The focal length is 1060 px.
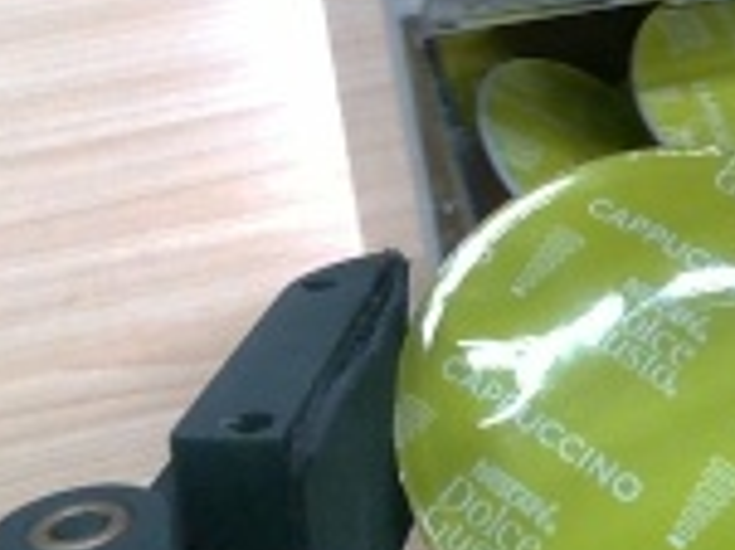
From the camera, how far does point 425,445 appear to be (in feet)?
0.290

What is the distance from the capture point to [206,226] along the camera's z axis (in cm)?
33.3

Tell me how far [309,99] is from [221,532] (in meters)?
0.313

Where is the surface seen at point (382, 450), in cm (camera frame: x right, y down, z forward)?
(0.1, 1.4, 8.8)

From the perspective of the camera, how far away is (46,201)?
35.1 centimetres

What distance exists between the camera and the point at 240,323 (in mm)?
301

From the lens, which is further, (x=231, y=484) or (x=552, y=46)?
(x=552, y=46)

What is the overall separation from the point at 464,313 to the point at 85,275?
0.247m

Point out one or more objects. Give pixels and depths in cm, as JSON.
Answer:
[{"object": "green-lidded cappuccino capsule", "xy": [693, 411], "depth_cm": 8.2}]

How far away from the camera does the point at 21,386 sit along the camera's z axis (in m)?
0.294

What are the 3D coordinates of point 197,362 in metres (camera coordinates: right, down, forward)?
(-0.042, 0.023, 0.292)

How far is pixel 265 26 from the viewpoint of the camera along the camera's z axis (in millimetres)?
416

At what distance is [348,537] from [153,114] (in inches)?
12.40

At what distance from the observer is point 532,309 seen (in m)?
0.090

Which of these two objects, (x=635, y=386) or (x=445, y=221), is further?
(x=445, y=221)

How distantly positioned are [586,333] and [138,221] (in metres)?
0.266

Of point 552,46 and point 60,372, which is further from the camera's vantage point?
point 60,372

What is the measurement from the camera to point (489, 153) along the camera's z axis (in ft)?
0.601
